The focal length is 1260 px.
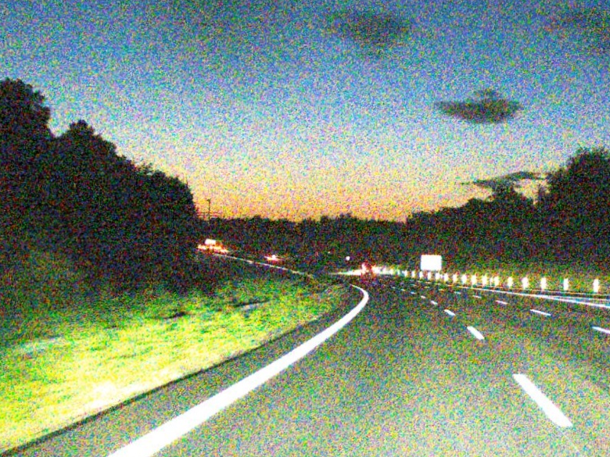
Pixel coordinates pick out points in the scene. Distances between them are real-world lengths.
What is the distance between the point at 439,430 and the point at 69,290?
24.4ft

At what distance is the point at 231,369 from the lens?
66.7ft

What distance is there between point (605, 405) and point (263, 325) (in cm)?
1750

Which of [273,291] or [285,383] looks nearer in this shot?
[285,383]

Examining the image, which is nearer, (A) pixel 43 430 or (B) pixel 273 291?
(A) pixel 43 430

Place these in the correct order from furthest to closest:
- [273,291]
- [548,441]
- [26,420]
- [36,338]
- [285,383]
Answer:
1. [273,291]
2. [285,383]
3. [36,338]
4. [26,420]
5. [548,441]

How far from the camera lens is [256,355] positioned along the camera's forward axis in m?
23.8

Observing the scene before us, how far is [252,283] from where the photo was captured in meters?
46.4

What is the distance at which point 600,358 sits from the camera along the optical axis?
74.4 ft

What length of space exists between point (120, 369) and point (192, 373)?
156 inches

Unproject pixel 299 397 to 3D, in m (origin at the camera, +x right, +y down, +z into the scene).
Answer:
(-0.07, 1.99, 15.71)

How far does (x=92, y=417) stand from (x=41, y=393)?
0.70 m

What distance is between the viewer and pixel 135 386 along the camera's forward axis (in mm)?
16667

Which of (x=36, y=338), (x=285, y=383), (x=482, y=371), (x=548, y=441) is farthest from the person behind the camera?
(x=482, y=371)

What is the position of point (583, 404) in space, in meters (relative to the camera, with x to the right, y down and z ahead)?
(3.34, 2.02, 14.86)

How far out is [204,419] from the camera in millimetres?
13278

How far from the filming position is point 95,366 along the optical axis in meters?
15.5

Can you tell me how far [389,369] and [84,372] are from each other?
625 cm

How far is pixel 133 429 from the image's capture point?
12729mm

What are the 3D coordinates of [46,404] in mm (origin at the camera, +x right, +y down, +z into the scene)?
(-2680, 1767, 13700)

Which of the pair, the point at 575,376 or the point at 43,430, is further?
the point at 575,376

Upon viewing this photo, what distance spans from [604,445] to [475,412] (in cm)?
282

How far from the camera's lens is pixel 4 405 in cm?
1234
